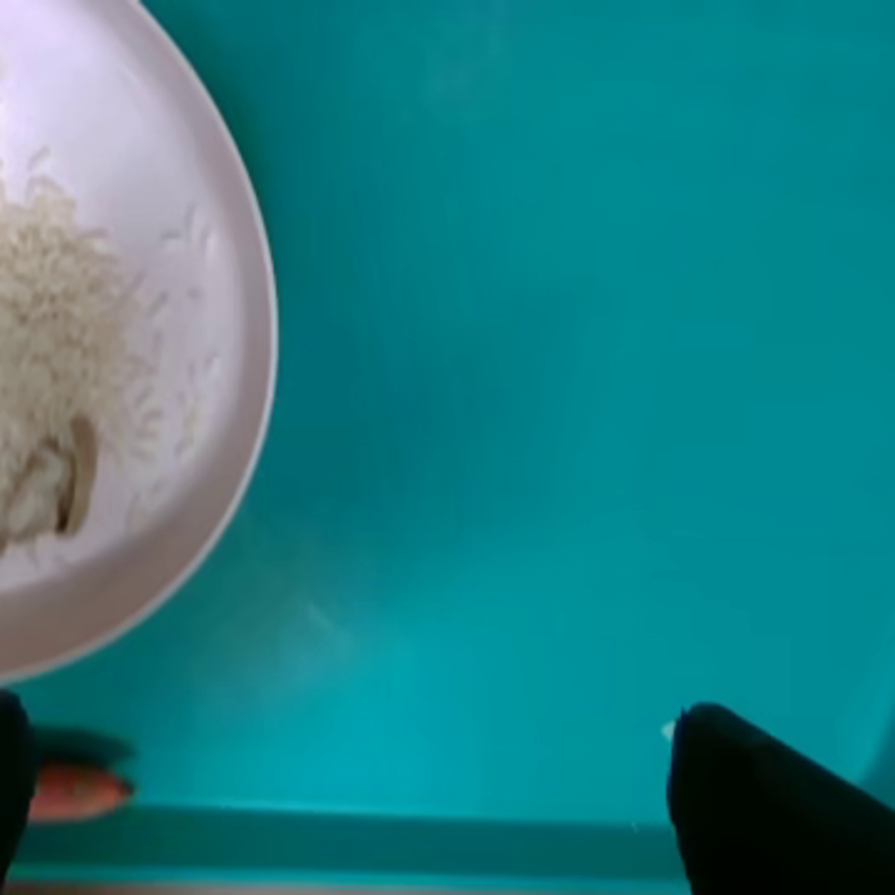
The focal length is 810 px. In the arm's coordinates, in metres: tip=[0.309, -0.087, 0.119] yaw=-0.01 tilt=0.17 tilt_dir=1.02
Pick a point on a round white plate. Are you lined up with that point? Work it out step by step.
Round white plate: pixel (80, 63)
Going straight down, the gripper lands at: (312, 430)
Offset right in the image ~ -0.049 m
Offset up in the image ~ 0.087 m
Image right, in the arm's axes = (cos(yaw), sin(yaw)) = (cos(-0.01), sin(-0.01)) = (1.000, -0.010)
Image up, in the arm's axes = (-sin(yaw), cos(yaw)) = (0.010, 1.000)
Move = offset right * image right + offset up * image up = -0.049 * (1.000, -0.010) + 0.087 * (0.010, 1.000) = (-0.048, 0.087) m
New position = tip + move = (0.309, -0.087) + (-0.048, 0.087) = (0.261, 0.000) m
Distance to move = sqrt((-0.048)**2 + 0.087**2) = 0.099 m
Lined up (within 0.02 m)? 0.099 >= 0.02, so no
